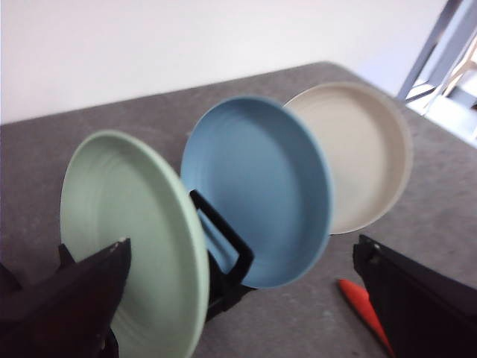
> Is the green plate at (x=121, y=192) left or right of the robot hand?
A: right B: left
B: left
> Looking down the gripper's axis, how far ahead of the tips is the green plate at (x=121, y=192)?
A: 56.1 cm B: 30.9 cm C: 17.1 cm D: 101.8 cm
C: 17.1 cm
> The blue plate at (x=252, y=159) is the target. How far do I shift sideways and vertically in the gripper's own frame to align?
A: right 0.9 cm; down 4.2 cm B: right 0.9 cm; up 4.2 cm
A: right 0.9 cm; down 4.2 cm
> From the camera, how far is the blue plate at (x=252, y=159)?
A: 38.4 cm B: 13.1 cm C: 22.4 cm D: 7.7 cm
A: 38.4 cm
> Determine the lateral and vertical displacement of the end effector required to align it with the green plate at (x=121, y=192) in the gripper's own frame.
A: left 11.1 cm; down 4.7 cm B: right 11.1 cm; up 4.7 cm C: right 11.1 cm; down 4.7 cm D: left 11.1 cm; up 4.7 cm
A: left 11.1 cm; down 4.7 cm
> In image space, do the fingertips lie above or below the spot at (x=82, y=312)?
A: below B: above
B: above
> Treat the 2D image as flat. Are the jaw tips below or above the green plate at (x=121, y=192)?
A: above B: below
B: below
